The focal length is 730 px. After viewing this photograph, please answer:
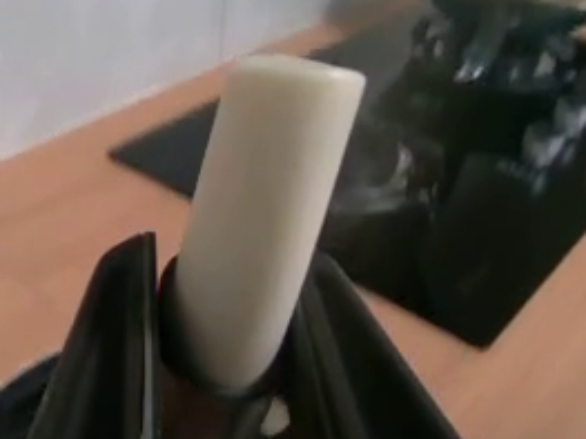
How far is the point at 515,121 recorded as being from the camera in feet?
2.790

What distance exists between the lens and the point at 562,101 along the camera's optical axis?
2.713 ft

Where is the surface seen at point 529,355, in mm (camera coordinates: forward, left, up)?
(570, -172, -103)

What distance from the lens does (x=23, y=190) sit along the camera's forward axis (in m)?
0.686

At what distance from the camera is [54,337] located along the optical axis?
0.521 metres

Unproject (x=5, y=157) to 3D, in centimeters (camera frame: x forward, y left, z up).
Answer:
(75.0, 31.1, 6.9)

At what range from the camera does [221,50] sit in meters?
0.975

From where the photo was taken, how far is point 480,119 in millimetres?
844

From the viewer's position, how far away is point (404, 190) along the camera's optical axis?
742 mm

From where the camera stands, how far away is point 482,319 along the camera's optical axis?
596 millimetres

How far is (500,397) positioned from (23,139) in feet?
1.782

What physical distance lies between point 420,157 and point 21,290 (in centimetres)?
43.2

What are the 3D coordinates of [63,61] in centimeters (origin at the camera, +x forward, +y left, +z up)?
(78.7, 25.5, 17.5)

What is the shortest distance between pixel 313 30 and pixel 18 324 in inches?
27.42

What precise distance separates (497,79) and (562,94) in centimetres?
7.2

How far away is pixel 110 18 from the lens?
81.9cm

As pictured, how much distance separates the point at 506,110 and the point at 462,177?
0.424ft

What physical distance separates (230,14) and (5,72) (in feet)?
1.135
